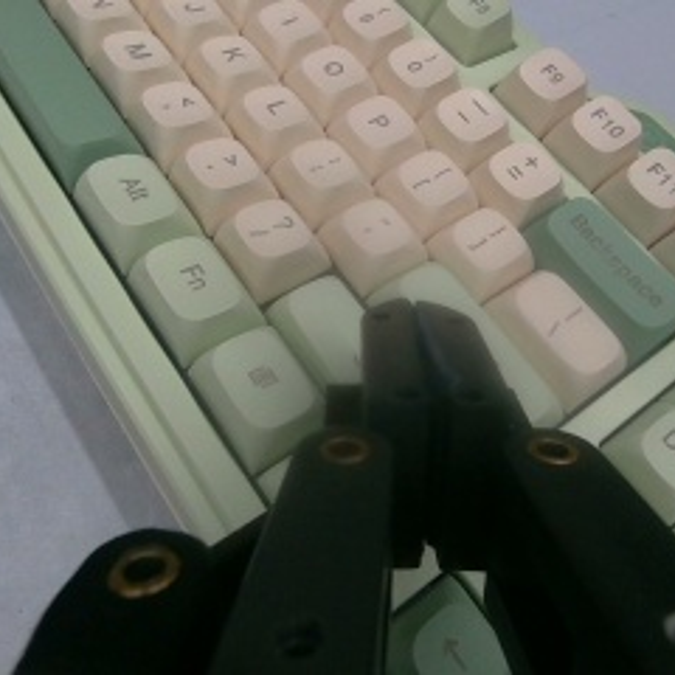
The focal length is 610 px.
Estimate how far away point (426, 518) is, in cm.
8.1
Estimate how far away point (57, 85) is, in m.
0.129
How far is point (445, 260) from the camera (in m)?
0.127
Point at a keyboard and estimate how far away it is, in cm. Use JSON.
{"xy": [265, 164], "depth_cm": 13.3}
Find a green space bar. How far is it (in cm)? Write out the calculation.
Location: (80, 133)
Opposite edges: (10, 98), (77, 56)
Span in the image = √((77 − 10)² + (98 − 56)²) = 79 px
Real span ≈ 1.7 cm
Depth = focal length × real span ÷ span in the image = 610 × 1.7 ÷ 79 = 13.1 cm
